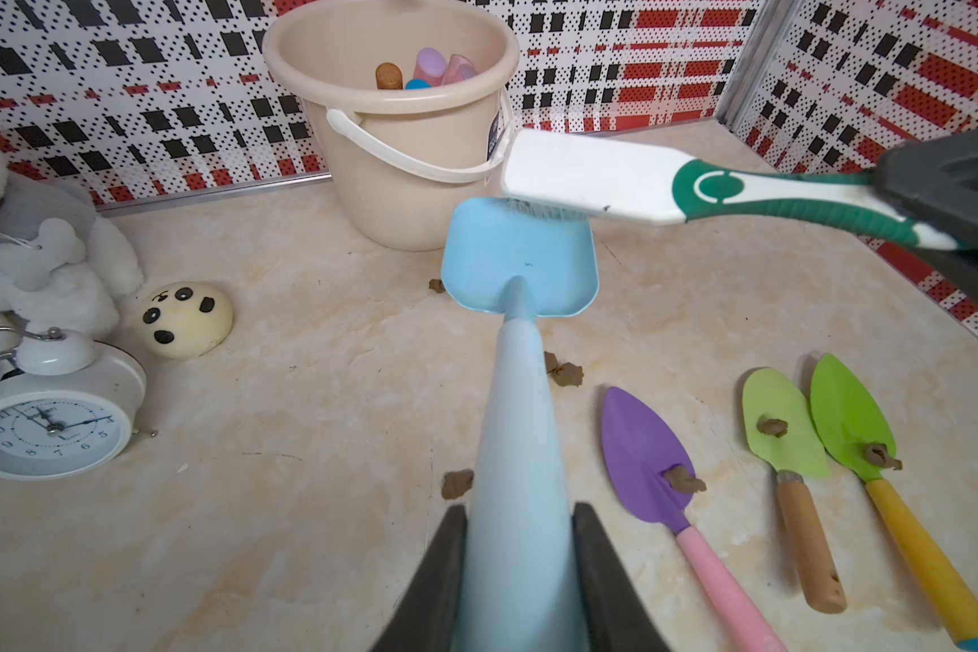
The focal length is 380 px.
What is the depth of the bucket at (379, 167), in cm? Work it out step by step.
Physical span ≈ 19.4 cm
Edge pixels: (322, 151), (517, 49)
Apparent span = √((517 − 322)² + (151 − 49)²) = 220 px
Distance = focal length × physical span ÷ apparent span = 380 × 19.4 ÷ 220 = 33.5 cm
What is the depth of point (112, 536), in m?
0.266
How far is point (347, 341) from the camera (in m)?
0.368
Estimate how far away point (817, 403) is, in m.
0.358
